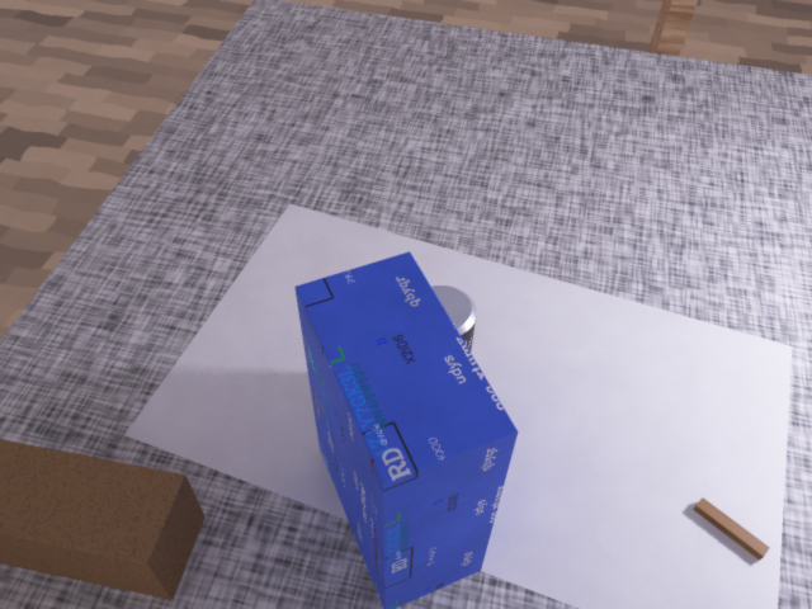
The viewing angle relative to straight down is 40°.
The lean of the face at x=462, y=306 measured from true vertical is 89°.
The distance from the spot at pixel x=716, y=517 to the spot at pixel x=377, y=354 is 34 cm.
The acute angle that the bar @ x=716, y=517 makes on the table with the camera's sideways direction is 45°.
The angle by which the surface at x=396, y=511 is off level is 90°.
